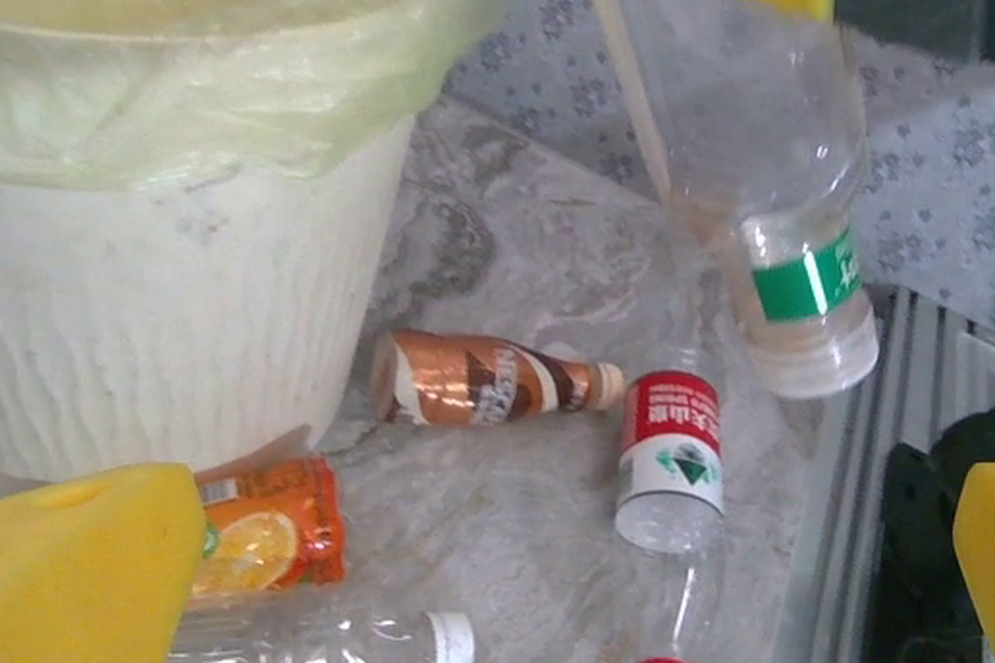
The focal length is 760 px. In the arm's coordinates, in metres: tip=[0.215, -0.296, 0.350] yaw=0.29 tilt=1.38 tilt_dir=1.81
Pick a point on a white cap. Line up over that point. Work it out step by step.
White cap: at (452, 646)
Going straight down, the gripper lands: below the image
Offset right in the image ≈ 0.017 m
Offset up in the image ≈ 0.109 m
Image right, in the arm's axes = (cos(yaw), sin(yaw)) = (cos(0.29), sin(0.29)) = (0.958, 0.286)
Image up, in the arm's axes = (-sin(yaw), cos(yaw)) = (-0.286, 0.958)
Move = offset right · image right + offset up · image up = 0.017 · (0.958, 0.286) + 0.109 · (-0.286, 0.958) = (-0.015, 0.109) m
Target = tip + move = (0.215, -0.296) + (-0.015, 0.109) = (0.200, -0.187) m
Distance to move = √((-0.015)² + 0.109²) = 0.110 m
Lined up before the move (within 0.02 m)? 0.110 ≥ 0.02, so no
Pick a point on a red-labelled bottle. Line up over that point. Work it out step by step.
Red-labelled bottle: at (672, 453)
Going straight down, the gripper lands: below the image
Offset right in the image ≈ 0.128 m
Offset up in the image ≈ 0.220 m
Image right, in the arm's axes = (cos(yaw), sin(yaw)) = (cos(0.29), sin(0.29)) = (0.958, 0.286)
Image up, in the arm's axes = (-sin(yaw), cos(yaw)) = (-0.286, 0.958)
Move = offset right · image right + offset up · image up = 0.128 · (0.958, 0.286) + 0.220 · (-0.286, 0.958) = (0.060, 0.247) m
Target = tip + move = (0.215, -0.296) + (0.060, 0.247) = (0.275, -0.049) m
Distance to move = √(0.060² + 0.247²) = 0.254 m
Lined up before the move (within 0.02 m)? 0.254 ≥ 0.02, so no
